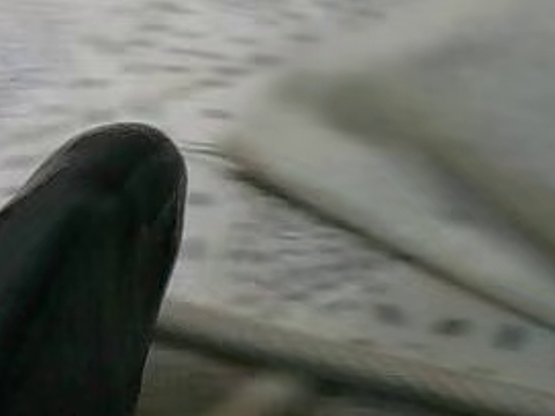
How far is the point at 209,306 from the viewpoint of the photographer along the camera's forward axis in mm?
237

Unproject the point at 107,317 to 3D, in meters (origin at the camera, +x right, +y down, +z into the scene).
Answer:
(-0.016, 0.010, 0.082)

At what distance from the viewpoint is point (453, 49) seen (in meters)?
0.212

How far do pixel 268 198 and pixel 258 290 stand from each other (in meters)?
0.037

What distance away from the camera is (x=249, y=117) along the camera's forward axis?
27.7 cm

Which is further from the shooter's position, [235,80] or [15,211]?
[235,80]

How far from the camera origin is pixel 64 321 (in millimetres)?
72

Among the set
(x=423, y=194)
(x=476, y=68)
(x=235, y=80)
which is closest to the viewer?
(x=476, y=68)

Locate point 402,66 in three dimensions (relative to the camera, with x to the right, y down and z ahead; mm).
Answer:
(34, -39, 223)

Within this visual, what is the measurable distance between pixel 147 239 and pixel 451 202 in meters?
0.154

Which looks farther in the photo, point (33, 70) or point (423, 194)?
point (33, 70)

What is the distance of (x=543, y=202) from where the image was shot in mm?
208

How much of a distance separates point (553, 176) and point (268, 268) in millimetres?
88

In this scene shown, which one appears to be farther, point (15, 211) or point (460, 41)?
point (460, 41)

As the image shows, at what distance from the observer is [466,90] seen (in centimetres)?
21.2

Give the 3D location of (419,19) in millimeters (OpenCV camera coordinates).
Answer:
(39, -52, 223)

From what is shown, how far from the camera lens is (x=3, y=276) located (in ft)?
0.231

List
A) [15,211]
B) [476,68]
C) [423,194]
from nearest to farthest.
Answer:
1. [15,211]
2. [476,68]
3. [423,194]

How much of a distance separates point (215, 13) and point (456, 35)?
156 mm

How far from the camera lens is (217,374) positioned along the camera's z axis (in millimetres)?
230

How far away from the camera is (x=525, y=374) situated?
218 millimetres

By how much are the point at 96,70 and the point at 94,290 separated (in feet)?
0.822
